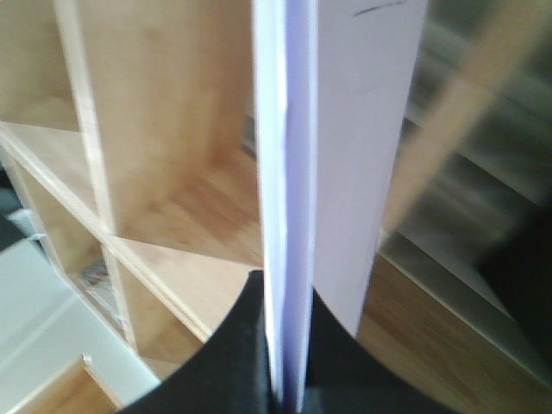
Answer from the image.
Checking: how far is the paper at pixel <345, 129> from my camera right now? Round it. 14cm or so.
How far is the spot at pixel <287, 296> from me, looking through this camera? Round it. Somewhere near 10cm.
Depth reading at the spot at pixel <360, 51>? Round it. Its depth is about 13cm.
